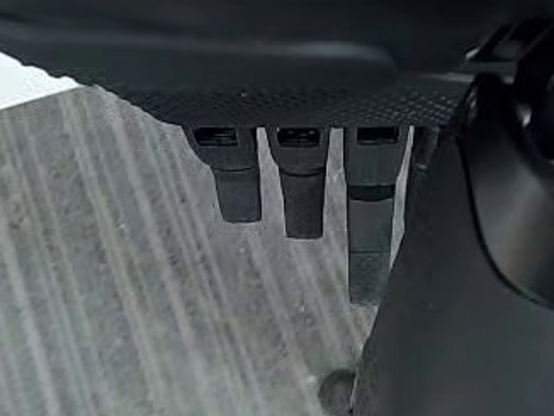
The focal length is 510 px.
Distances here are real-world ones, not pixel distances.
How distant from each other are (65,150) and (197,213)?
7.05 inches

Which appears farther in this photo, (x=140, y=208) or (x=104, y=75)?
(x=140, y=208)

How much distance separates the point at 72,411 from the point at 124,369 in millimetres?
70

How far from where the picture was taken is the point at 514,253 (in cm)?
6.0

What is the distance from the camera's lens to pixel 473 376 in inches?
2.80

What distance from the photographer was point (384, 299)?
8.7 cm

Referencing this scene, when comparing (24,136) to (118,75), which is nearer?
(118,75)

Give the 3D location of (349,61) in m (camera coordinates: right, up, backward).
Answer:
(0.009, 0.018, -0.064)

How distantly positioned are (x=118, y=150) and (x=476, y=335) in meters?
0.65

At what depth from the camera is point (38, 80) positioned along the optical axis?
0.68 metres

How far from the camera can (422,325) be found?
7.6 cm

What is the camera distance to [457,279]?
68 millimetres

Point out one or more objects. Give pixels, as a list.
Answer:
- grey floor [19, 338]

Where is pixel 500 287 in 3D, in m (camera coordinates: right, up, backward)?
(0.029, -0.010, -0.063)

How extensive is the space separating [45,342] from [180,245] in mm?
184

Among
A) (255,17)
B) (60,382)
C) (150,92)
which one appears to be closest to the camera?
(255,17)

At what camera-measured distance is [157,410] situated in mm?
604

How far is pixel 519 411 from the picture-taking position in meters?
0.07
